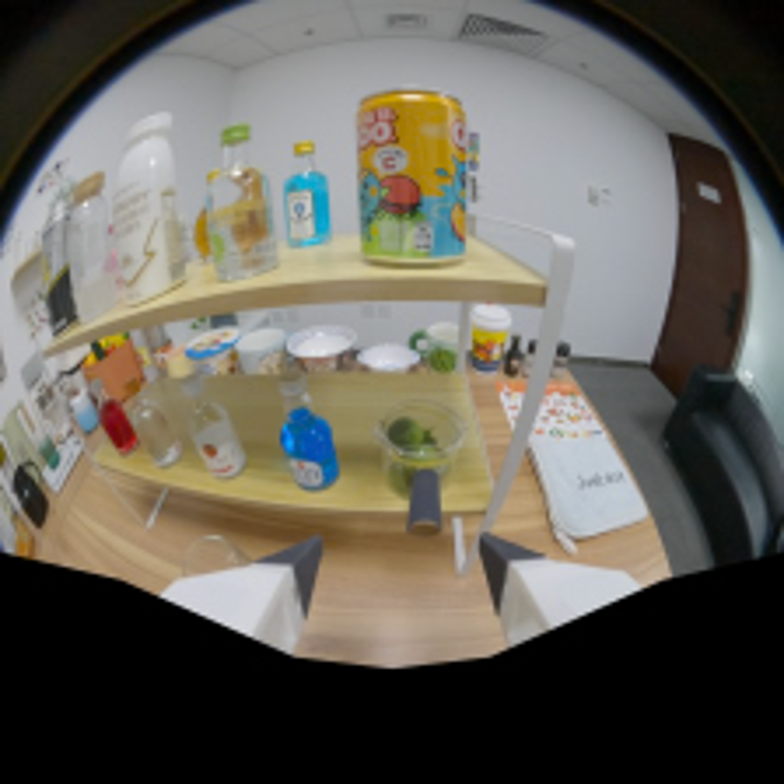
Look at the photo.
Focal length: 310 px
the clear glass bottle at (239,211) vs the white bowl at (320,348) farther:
white bowl
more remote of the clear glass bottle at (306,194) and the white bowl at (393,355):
white bowl
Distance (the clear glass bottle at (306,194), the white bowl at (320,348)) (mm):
427
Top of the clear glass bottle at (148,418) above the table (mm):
232
